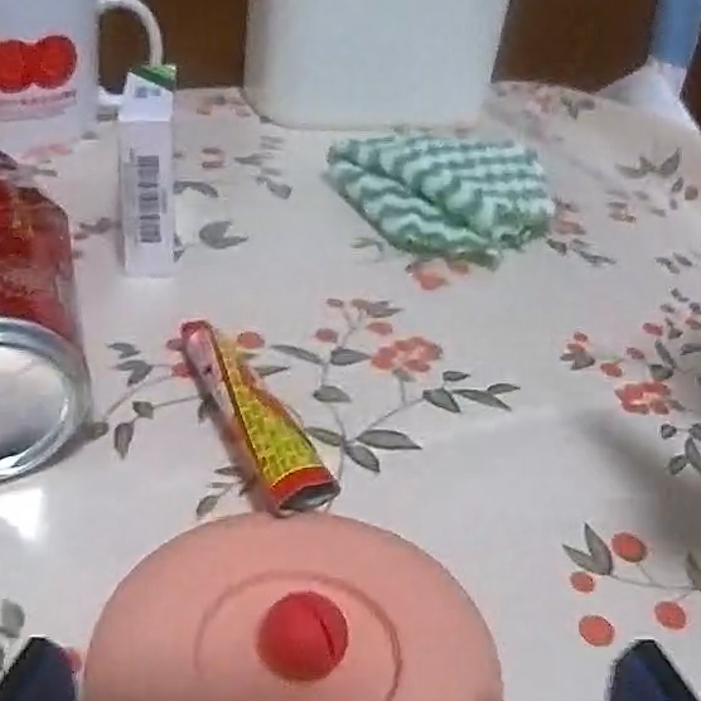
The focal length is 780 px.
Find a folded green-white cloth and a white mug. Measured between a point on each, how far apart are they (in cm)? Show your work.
Folded green-white cloth: at (441, 192), depth ≈ 32.9 cm
White mug: at (32, 59), depth ≈ 34.5 cm
Offset across the image ≈ 22.5 cm
Depth offset = 34.5 − 32.9 = 1.6 cm
Total distance = √(offset across the image² + depth offset²) = √(22.5² + 1.6²) = 22.6 cm
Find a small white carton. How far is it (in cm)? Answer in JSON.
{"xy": [148, 179], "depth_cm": 26.5}
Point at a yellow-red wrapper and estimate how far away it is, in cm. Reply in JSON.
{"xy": [261, 419], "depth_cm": 20.5}
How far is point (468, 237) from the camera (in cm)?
32.7
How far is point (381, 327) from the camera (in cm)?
28.3
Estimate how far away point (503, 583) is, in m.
0.202
